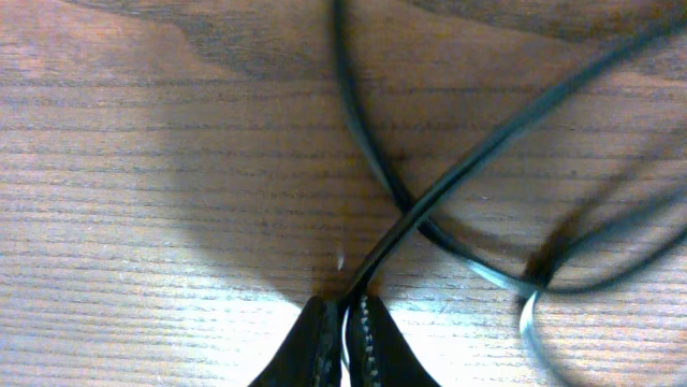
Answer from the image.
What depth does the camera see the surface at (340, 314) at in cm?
Around 9.4 cm.

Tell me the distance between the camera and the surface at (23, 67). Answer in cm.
Its depth is about 7.8 cm.

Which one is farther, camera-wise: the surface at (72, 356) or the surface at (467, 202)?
Probably the surface at (72, 356).

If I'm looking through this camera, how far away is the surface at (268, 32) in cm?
7.3 cm from the camera.

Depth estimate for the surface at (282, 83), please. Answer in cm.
7.6 cm.

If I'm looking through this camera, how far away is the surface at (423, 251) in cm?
The camera is 8.8 cm from the surface at (423, 251).

